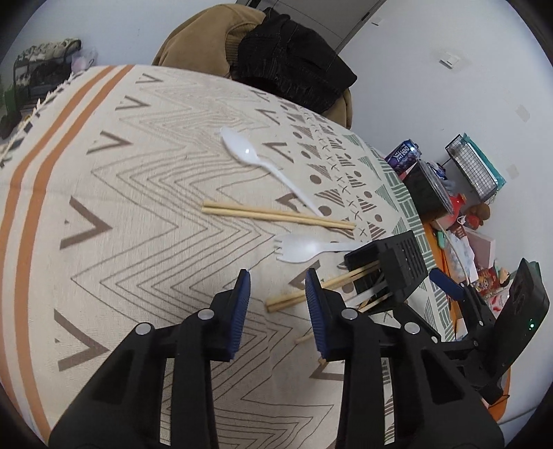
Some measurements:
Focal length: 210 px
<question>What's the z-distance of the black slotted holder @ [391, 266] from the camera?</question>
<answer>That's 18.5cm.</answer>
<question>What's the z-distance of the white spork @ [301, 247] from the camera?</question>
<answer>That's 20.3cm.</answer>
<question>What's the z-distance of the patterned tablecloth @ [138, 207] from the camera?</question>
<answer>That's 13.7cm.</answer>
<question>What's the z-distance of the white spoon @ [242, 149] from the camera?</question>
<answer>That's 21.7cm.</answer>
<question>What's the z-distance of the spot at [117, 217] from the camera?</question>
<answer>That's 12.4cm.</answer>
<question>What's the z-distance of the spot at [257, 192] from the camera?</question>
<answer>That's 20.8cm.</answer>
